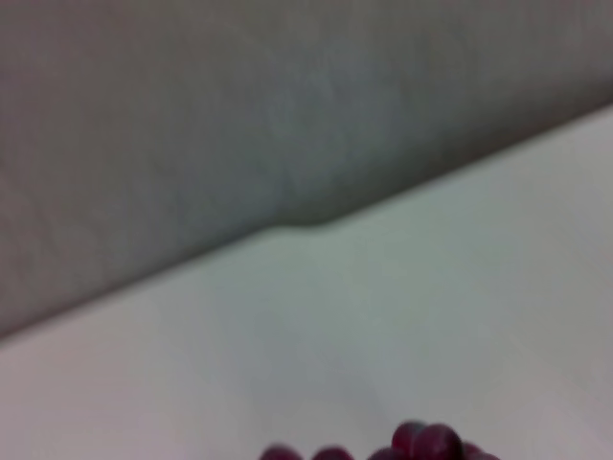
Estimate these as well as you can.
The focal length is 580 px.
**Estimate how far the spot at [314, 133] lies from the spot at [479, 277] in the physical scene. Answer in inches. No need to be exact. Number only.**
7

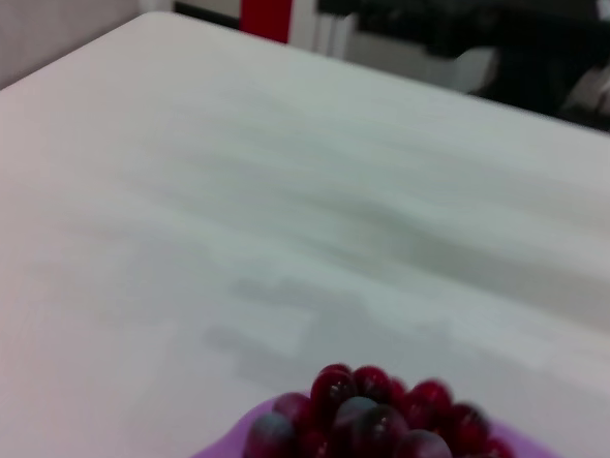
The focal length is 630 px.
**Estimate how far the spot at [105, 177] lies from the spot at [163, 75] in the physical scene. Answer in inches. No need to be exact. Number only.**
7

